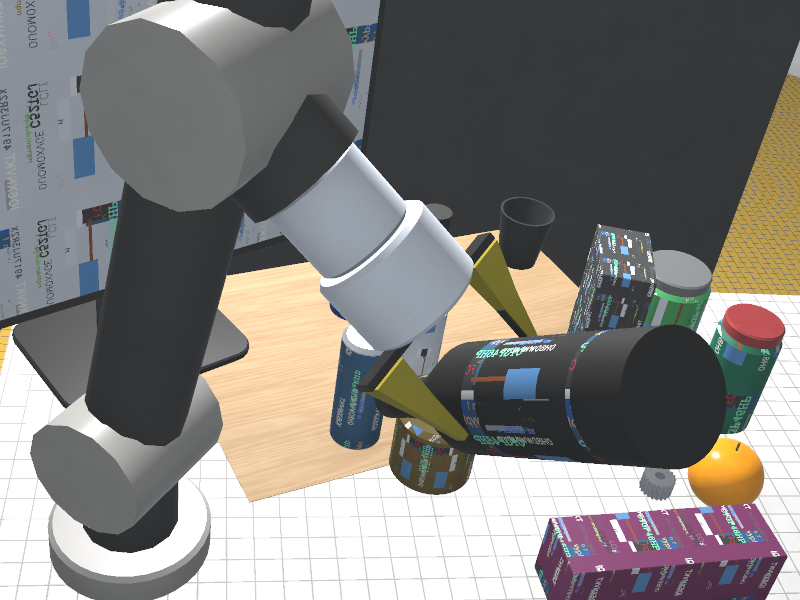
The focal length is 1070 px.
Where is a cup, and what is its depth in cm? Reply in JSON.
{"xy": [522, 236], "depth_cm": 139.0}
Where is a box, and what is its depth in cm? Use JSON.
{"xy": [661, 555], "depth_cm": 96.0}
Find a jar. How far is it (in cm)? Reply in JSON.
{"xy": [746, 358], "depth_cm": 114.4}
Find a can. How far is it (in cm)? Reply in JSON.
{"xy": [350, 404], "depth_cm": 107.3}
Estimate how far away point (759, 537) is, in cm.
99.4
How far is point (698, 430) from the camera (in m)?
0.571
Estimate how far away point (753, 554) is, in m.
0.976
